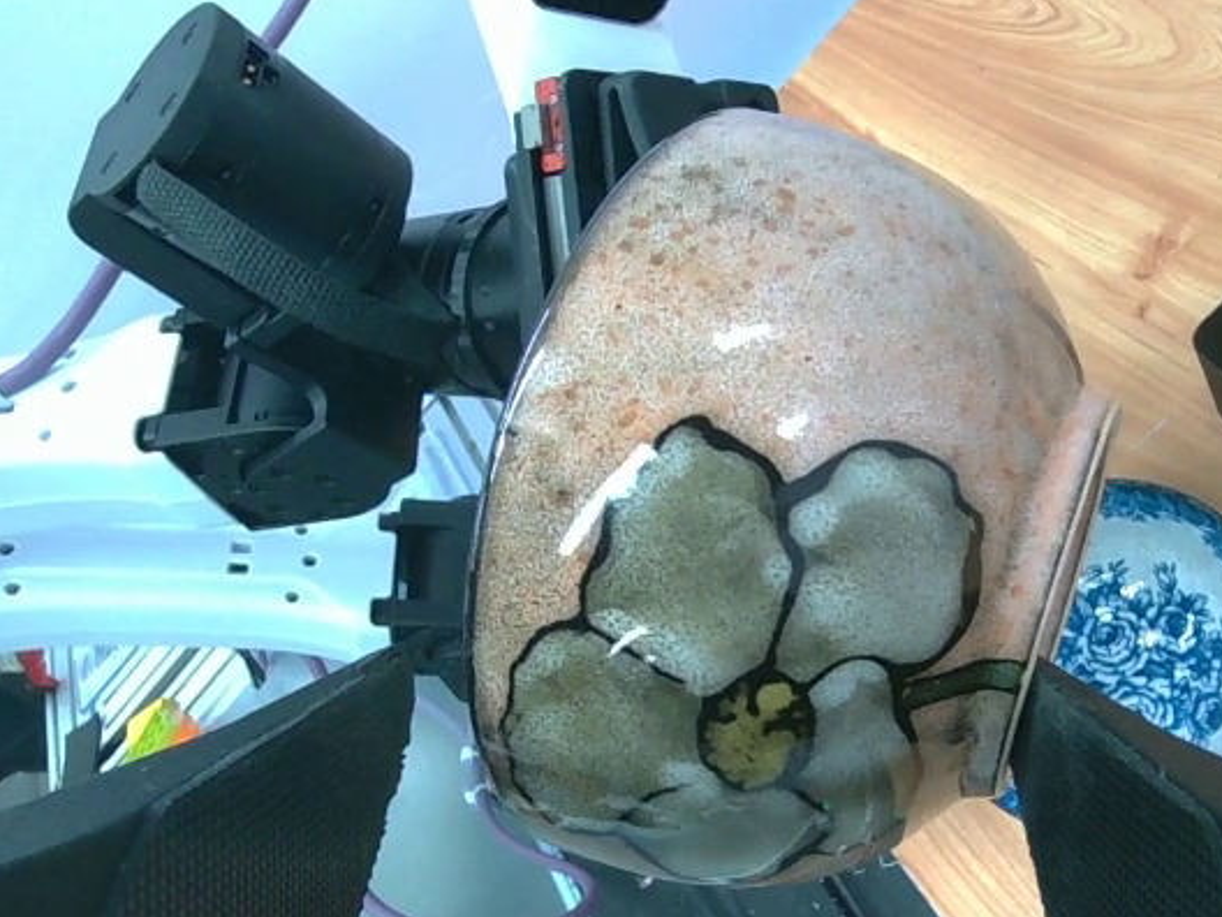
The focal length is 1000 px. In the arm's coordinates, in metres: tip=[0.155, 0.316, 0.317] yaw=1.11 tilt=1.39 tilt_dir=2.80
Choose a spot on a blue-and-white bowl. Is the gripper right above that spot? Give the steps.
Blue-and-white bowl: at (1181, 647)
Spot straight below the gripper: (706, 673)
Error right in the image: about 0.030 m
Error up in the image: about 0.081 m
Image right, in the arm's axes = (cos(yaw), sin(yaw)) = (cos(1.11), sin(1.11)) = (0.445, 0.896)
Image up, in the arm's axes = (-sin(yaw), cos(yaw)) = (-0.896, 0.445)
Move = error right * image right + error up * image up = 0.030 * (0.445, 0.896) + 0.081 * (-0.896, 0.445) = (-0.059, 0.063) m
Goal = tip + move = (0.155, 0.316) + (-0.059, 0.063) = (0.096, 0.379) m
Distance to move = sqrt((-0.059)^2 + 0.063^2) = 0.086 m
Lined up (within 0.02 m)? 0.086 >= 0.02, so no
